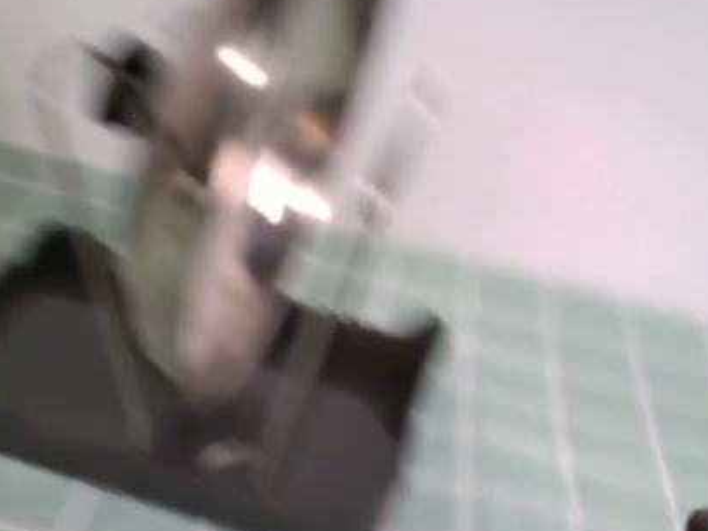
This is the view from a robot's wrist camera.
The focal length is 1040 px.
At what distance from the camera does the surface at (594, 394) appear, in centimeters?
Roughly 51.6 centimeters.
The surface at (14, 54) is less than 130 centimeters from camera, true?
Yes.
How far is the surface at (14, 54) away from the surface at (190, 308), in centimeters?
Just about 30.7 centimeters.
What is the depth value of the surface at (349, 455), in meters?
That's 0.436 meters.
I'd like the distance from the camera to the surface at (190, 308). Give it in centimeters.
32.5 centimeters from the camera.
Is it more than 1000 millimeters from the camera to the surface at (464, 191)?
No.
